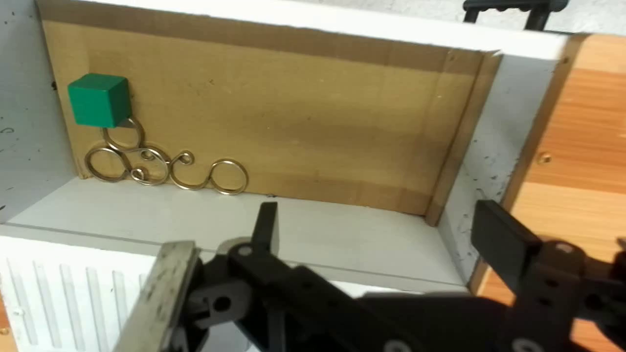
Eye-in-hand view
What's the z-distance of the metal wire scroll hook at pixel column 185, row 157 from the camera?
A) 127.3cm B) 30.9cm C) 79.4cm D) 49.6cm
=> B
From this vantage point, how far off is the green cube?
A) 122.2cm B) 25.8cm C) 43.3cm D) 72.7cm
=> B
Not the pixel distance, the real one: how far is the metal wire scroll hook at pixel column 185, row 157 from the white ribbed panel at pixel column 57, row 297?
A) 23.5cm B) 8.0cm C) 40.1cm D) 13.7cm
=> D
